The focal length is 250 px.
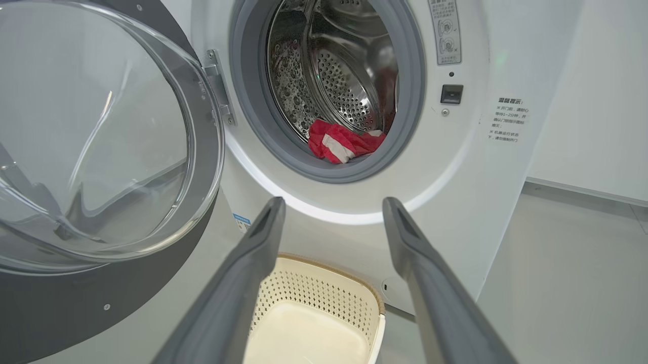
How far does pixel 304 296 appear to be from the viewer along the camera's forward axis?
0.533 metres

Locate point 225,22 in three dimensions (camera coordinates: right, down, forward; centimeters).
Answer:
(-14.8, -24.1, 37.5)

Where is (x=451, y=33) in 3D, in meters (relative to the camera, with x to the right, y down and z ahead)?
(0.130, -0.148, 0.245)

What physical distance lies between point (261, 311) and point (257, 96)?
435 mm

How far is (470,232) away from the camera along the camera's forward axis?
1.086 ft

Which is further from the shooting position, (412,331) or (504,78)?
(412,331)

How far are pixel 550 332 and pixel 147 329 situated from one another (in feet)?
2.745

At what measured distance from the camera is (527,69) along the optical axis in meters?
0.217

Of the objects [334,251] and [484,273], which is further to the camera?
[334,251]

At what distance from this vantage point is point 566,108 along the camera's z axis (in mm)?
631

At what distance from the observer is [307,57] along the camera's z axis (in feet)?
2.240

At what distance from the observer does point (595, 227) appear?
66.7cm

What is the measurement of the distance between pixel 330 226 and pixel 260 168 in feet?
0.605

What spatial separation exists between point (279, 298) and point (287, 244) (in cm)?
11.5

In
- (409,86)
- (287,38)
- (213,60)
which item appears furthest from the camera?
(287,38)

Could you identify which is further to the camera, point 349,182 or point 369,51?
point 369,51

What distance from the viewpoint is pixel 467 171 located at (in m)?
0.291

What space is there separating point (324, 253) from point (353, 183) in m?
0.190

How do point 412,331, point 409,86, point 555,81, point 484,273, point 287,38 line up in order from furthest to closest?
point 287,38, point 412,331, point 484,273, point 409,86, point 555,81

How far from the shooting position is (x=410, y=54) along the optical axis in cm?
27.0

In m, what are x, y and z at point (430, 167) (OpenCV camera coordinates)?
(0.143, -0.017, 0.329)

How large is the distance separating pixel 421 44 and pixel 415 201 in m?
0.203

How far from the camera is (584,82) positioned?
0.583 m
